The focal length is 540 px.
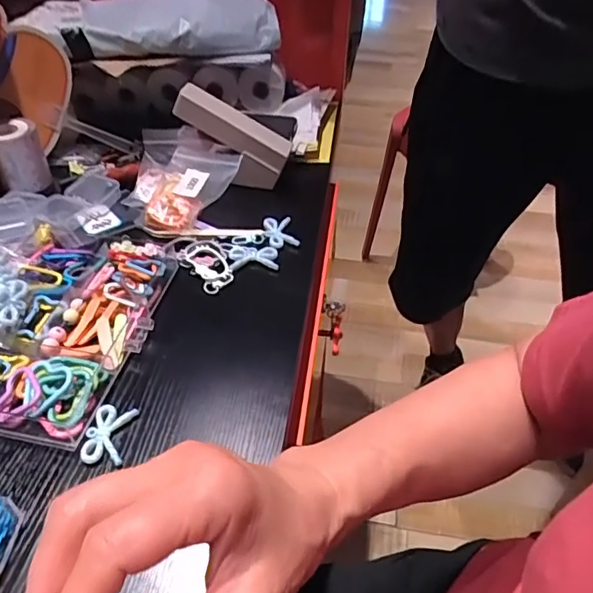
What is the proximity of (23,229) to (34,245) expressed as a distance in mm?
25

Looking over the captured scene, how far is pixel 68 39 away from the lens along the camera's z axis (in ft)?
1.94

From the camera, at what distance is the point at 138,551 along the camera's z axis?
0.576 feet

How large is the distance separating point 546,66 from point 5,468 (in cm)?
71.8

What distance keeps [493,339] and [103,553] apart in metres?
1.40

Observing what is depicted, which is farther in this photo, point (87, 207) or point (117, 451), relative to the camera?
point (87, 207)

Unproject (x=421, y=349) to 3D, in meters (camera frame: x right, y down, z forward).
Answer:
(0.324, 0.143, 1.403)

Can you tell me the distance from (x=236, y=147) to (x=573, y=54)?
0.42 metres

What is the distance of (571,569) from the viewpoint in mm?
249

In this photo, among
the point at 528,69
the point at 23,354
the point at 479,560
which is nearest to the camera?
the point at 23,354

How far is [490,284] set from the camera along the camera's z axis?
5.082 feet

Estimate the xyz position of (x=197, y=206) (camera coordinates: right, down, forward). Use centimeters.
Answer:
(-10.0, -8.8, 54.6)

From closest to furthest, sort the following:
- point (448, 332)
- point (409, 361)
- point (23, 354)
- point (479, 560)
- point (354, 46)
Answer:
point (23, 354) → point (479, 560) → point (354, 46) → point (448, 332) → point (409, 361)

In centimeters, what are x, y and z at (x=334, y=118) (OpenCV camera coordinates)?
(4.7, -22.1, 70.7)

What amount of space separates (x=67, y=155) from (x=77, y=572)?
0.56 meters

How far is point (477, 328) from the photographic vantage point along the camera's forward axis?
1453 mm

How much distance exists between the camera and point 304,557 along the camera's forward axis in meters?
0.22

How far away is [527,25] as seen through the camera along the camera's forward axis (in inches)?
25.56

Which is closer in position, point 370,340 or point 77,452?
point 77,452

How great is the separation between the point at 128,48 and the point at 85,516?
558 millimetres

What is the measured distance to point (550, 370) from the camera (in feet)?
1.06

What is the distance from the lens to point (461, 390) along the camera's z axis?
35.3cm

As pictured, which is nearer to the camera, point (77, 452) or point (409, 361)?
point (77, 452)
